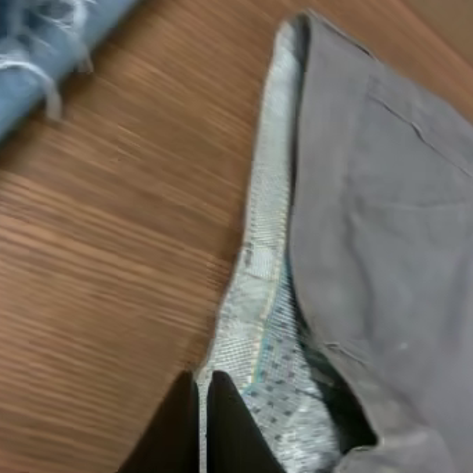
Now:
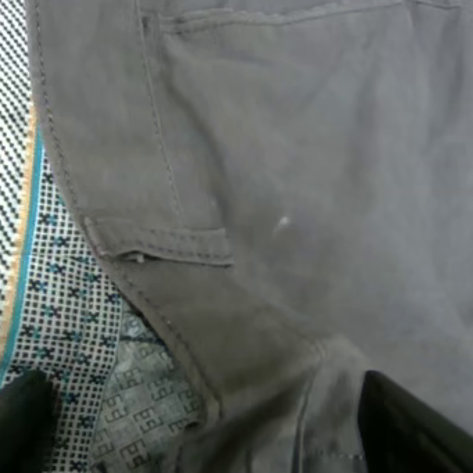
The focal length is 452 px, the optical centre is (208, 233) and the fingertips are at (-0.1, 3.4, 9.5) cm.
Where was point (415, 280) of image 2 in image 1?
out of view
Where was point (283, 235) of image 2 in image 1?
[401, 354]
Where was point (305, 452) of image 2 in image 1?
out of view
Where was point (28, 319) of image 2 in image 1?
[263, 366]
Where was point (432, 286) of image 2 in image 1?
out of view
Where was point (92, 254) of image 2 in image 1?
[297, 337]
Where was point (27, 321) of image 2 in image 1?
[262, 367]
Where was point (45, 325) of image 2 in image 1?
[270, 372]
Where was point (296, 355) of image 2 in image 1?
[415, 429]
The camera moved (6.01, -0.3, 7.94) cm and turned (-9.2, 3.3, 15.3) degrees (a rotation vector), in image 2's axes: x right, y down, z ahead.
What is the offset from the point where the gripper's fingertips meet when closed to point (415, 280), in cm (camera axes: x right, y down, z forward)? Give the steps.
Match in image 1: out of view, so can't triangulate
Depth: about 16.5 cm
Right of the camera = (x - centre x) * depth / focal length = (415 - 208) * 16.5 / 452 = 7.6 cm
Down from the camera = (y - centre y) * depth / focal length = (280 - 233) * 16.5 / 452 = 1.7 cm
From the fingertips = (right, down, depth) - fingertips = (7.6, 1.7, 16.5) - (-0.1, 3.4, 9.5) = (7.7, -1.7, 7.0) cm
Between the fingers? no
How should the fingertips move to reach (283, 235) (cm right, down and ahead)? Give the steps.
Match in image 1: (401, 354)
Lens distortion: small
Without the rotation = (401, 354) rotated by (9.2, -3.3, -15.3) degrees = (382, 229)
Shift in x = 382 - 283 = 99 px
Pixels from centre = 382 - 208 = 174 px
Depth = (focal length * move right - pixels from centre * move ahead) / shift = (452 * 6.01 - 174 * 7.94) / 99 = (2716.52 - 1381.56) / 99 = 1334.96 / 99 = 13.5 cm
Right of the camera = (x - centre x) * depth / focal length = (283 - 208) * 13.5 / 452 = 2.2 cm
Down from the camera = (y - centre y) * depth / focal length = (235 - 233) * 13.5 / 452 = 0.1 cm
From the fingertips = (right, down, depth) - fingertips = (2.2, 0.1, 13.5) - (-0.1, 3.4, 9.5) = (2.3, -3.3, 4.0) cm
Between the fingers? no
